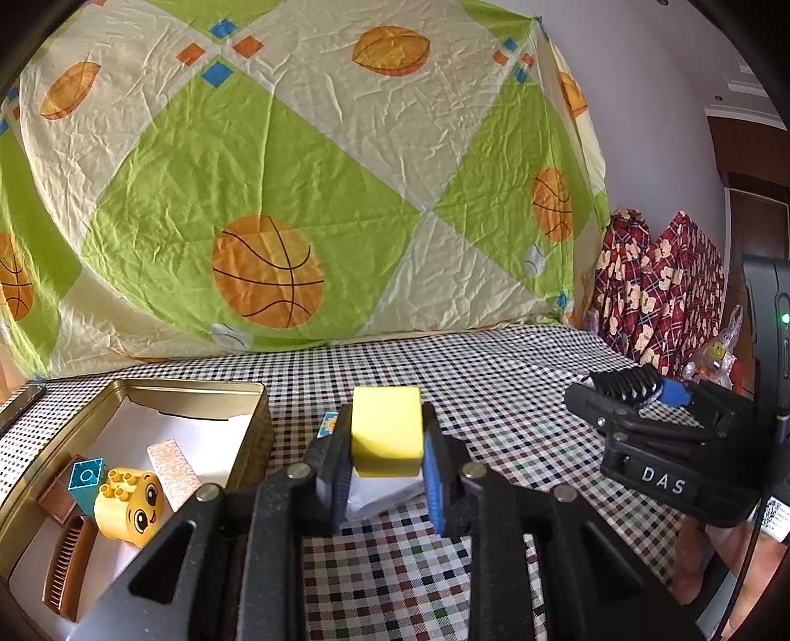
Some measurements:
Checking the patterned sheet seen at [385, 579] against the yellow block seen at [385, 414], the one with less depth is the yellow block.
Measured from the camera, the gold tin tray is 258 millimetres away.
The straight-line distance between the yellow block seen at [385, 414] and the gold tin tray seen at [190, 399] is 255 millimetres.
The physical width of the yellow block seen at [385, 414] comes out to 24 millimetres.
